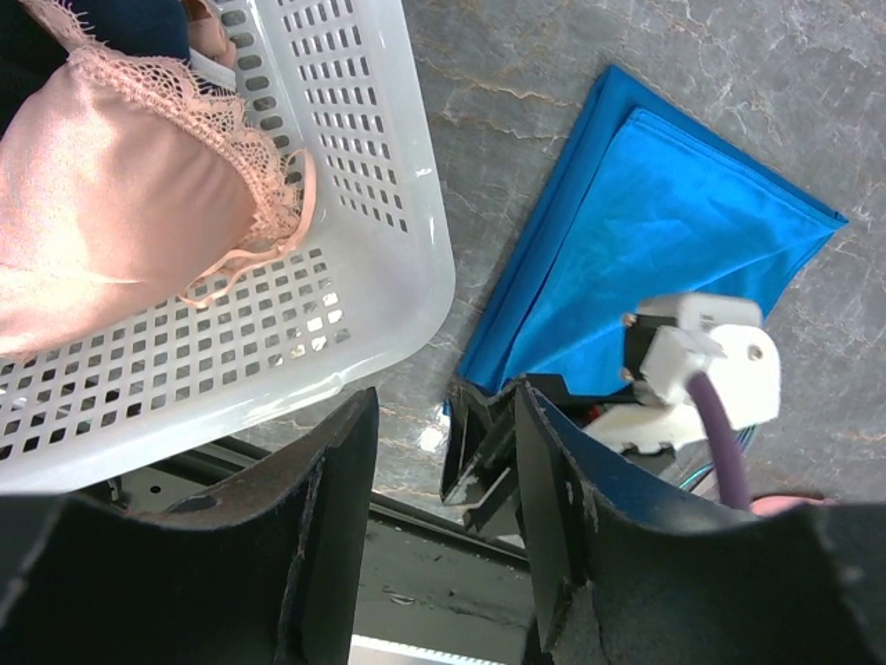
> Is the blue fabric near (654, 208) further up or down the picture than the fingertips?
up
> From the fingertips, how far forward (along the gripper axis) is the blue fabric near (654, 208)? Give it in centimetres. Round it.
roughly 22 centimetres
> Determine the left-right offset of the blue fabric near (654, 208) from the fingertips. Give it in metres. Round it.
right: 0.14 metres
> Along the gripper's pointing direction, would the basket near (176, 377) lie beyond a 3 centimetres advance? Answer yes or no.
yes
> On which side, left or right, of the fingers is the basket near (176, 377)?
left
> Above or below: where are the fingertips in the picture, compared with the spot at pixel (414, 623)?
above
